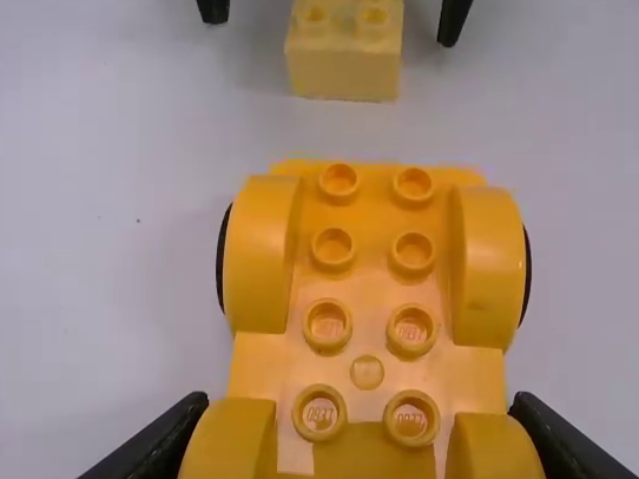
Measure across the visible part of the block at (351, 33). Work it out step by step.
Actual size: about 3.2 cm
Edge pixels: (287, 30), (403, 36)
Size in the image = sqrt((403 - 287)^2 + (36 - 30)^2) = 116 px
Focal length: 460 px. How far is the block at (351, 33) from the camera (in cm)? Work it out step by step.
Depth = focal length * actual size / size in the image = 460 * 3.2 / 116 = 12.7 cm
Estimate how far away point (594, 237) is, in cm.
11.9
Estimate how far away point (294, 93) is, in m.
0.140
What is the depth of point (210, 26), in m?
0.152
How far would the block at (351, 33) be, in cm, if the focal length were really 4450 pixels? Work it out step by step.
Depth = focal length * actual size / size in the image = 4450 * 3.2 / 116 = 122.8 cm
